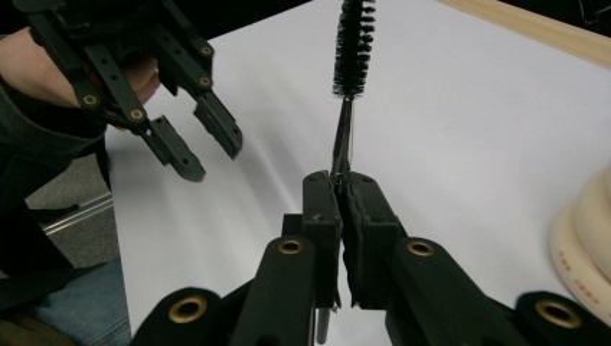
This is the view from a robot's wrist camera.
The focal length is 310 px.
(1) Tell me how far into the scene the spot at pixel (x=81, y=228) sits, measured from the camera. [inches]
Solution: About 43.8 inches.
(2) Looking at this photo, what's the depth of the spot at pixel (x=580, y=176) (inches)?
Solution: Close to 9.6 inches.
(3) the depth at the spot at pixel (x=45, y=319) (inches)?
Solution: The spot at pixel (x=45, y=319) sits about 13.0 inches away.
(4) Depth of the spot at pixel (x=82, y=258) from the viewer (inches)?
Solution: Estimated at 40.5 inches.
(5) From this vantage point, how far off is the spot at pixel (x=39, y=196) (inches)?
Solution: Around 49.2 inches.
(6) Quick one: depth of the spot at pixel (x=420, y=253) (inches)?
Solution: 2.7 inches from the camera.
